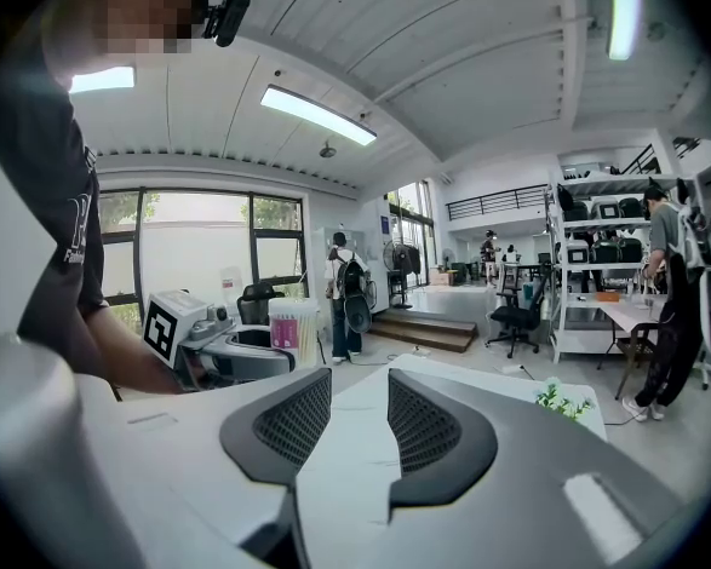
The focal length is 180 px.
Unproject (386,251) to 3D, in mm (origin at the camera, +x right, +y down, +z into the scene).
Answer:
(761, -808, 4314)

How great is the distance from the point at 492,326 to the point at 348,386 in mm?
2136

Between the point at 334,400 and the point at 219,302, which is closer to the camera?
the point at 334,400

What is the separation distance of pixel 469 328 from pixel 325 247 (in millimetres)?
2449

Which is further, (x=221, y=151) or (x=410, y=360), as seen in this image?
(x=221, y=151)

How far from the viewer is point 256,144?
1848 mm

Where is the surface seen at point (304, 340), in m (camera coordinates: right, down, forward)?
(-0.054, 0.060, 0.186)

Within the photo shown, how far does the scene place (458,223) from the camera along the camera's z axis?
575.3 centimetres

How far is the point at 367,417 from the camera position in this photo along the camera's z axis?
421 mm

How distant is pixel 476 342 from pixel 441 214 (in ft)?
15.310

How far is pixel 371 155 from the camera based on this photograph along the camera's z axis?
246.8 cm

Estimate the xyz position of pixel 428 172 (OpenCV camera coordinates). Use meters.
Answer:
(1.178, -1.822, 2.555)

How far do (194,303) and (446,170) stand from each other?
3.419 m

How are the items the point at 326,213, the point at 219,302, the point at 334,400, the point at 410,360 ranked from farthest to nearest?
the point at 326,213, the point at 219,302, the point at 410,360, the point at 334,400

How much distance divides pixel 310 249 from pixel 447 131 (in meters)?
2.806

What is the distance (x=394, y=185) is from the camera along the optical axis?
3090mm

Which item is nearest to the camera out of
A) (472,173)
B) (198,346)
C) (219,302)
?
(198,346)

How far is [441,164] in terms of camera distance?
236.4cm

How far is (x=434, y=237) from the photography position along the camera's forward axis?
5.579 meters

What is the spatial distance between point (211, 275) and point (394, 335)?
9.687 ft

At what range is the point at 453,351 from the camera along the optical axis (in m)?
2.060

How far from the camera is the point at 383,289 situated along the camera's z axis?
3712mm
